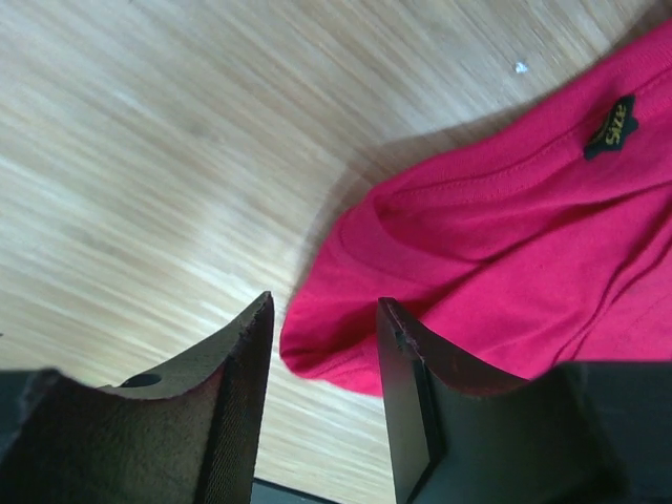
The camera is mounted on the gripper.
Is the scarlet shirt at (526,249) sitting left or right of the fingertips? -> right
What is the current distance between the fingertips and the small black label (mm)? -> 109mm
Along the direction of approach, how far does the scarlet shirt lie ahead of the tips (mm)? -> 19mm
